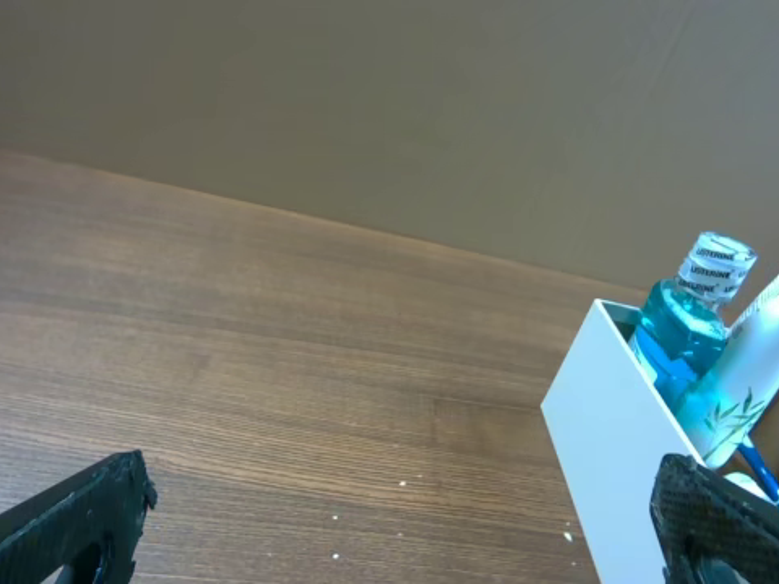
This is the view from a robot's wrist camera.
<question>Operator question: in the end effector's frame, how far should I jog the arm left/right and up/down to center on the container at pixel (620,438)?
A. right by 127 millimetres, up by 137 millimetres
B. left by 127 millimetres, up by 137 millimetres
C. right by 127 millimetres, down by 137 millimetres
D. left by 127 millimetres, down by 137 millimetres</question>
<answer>C</answer>
